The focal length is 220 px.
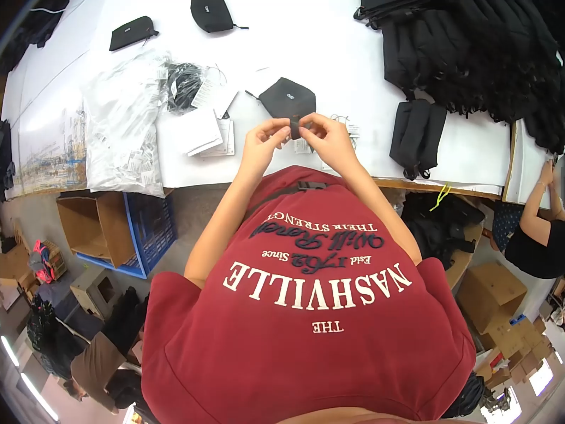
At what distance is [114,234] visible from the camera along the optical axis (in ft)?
2.984

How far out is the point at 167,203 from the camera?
145.8 centimetres

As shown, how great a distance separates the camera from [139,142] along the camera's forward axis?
479mm

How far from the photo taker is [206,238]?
14.17 inches

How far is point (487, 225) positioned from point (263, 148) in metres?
1.205

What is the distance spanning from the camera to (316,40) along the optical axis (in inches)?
16.76

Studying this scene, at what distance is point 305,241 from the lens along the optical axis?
229 mm

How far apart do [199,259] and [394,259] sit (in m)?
0.312

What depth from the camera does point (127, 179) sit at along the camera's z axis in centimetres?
51.2

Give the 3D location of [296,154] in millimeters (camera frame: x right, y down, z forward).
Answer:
(35, -145, 538)

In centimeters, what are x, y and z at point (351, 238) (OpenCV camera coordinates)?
(7.6, 2.9, 23.0)

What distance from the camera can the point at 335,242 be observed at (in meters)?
0.231

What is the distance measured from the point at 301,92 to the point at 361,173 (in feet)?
0.721

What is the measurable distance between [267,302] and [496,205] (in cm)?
126.2

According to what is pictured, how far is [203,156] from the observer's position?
21.73 inches

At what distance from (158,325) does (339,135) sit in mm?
364

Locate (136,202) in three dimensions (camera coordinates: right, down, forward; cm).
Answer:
(-82.3, -5.7, 102.2)

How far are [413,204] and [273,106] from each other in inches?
32.24
